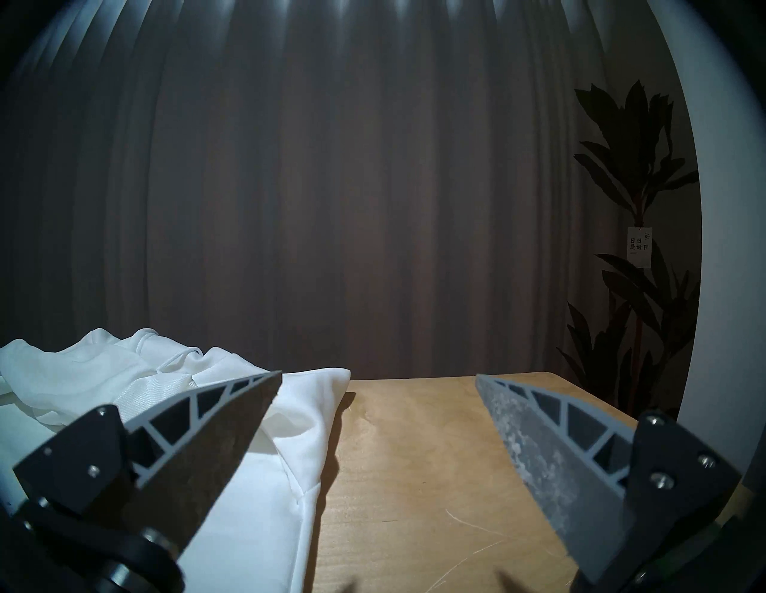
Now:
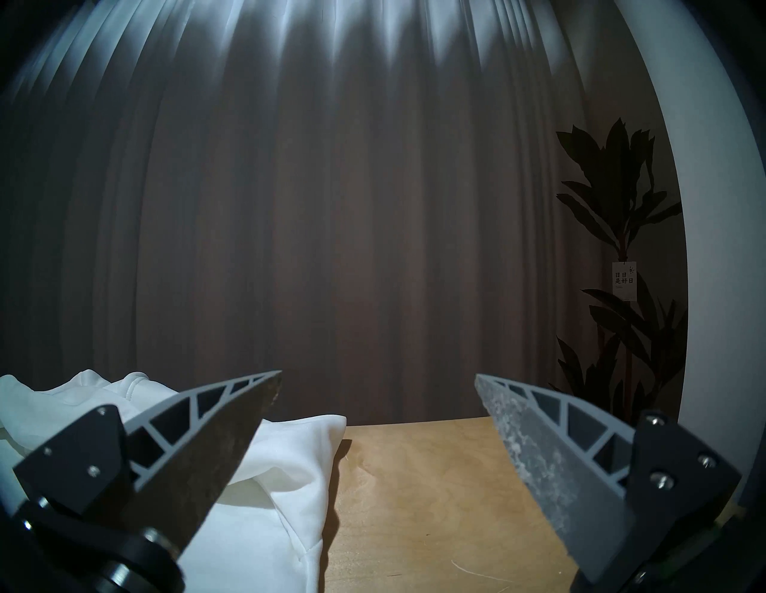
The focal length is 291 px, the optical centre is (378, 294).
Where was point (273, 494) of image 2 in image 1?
[276, 439]
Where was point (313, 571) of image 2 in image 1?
[309, 513]
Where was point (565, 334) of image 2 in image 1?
[576, 299]
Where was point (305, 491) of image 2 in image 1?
[306, 436]
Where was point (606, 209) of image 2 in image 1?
[624, 171]
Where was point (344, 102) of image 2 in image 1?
[352, 56]
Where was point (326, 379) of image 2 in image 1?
[336, 338]
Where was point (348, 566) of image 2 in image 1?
[345, 510]
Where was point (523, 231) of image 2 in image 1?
[538, 192]
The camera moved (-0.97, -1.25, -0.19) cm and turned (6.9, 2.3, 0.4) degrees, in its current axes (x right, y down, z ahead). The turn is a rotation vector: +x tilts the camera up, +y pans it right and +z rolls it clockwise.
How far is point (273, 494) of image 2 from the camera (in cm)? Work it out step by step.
Match in image 1: (276, 439)
Lens distortion: too large to triangulate
Depth by eye ≈ 23.2 cm
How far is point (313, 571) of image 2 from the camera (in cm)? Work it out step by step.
Match in image 1: (309, 513)
Lens distortion: too large to triangulate
Depth by eye ≈ 16.1 cm
